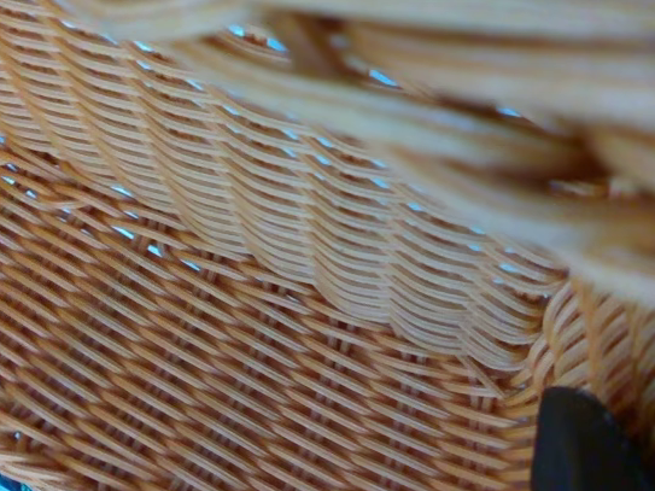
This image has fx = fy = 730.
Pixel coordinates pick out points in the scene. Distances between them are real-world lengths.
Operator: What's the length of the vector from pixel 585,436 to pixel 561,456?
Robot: 0.5 cm
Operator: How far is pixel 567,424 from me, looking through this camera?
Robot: 10.9 cm
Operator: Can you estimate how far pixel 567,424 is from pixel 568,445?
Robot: 0.6 cm
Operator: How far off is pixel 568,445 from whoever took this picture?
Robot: 10.4 cm
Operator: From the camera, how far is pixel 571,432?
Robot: 10.7 cm
